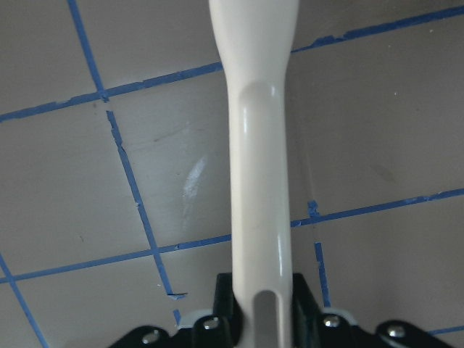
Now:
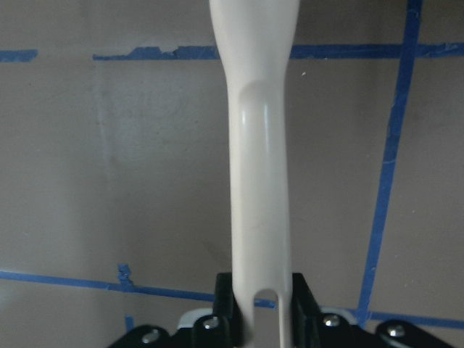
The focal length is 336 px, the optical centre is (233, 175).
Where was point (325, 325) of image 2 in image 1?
on the gripper
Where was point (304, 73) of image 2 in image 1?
[431, 29]
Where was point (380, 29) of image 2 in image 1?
out of view
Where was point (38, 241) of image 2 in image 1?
hidden
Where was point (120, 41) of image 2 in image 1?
[304, 36]
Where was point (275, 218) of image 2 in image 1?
moved
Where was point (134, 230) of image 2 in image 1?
[319, 171]
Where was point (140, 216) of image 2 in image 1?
[323, 159]
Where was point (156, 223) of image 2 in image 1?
[335, 161]
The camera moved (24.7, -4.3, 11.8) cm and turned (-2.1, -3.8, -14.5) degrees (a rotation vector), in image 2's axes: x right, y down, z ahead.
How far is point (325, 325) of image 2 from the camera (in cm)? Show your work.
Same point in image 1: it moves with the camera, so can't triangulate
Depth by eye ≈ 11.0 cm
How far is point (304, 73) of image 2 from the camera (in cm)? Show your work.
Same point in image 1: (431, 29)
Lens distortion: small
Without the rotation = (431, 29) rotated by (2.1, 3.8, 14.5) degrees = (500, 68)
Parallax in x = 500 − 304 = 196 px
Pixels from centre = 500 − 233 = 267 px
Depth = (focal length × move right − pixels from centre × move ahead) ÷ parallax = (336 × 24.7 − 267 × 11.8) ÷ 196 = (8299.2 − 3150.6) ÷ 196 = 5148.6 ÷ 196 = 26.3 cm
